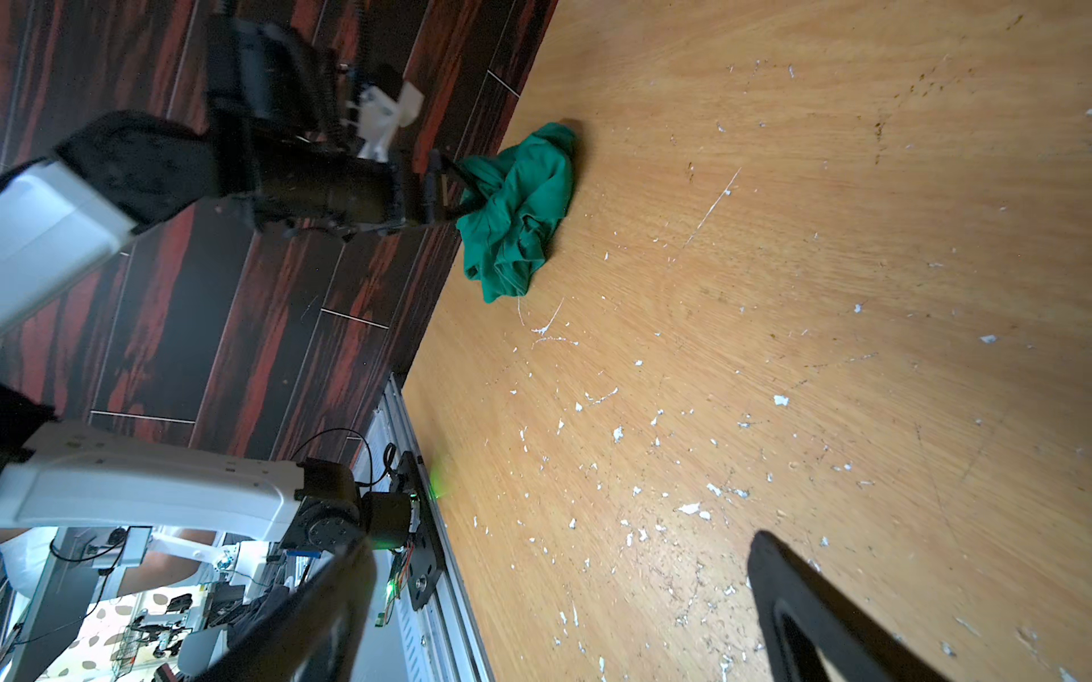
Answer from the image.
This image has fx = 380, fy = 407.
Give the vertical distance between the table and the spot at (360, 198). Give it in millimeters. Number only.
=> 181
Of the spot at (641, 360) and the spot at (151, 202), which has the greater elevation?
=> spot at (151, 202)
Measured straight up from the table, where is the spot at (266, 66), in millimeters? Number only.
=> 265
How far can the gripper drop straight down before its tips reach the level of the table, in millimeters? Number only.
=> 157
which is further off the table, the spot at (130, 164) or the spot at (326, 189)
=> spot at (130, 164)
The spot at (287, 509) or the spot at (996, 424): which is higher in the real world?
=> spot at (287, 509)
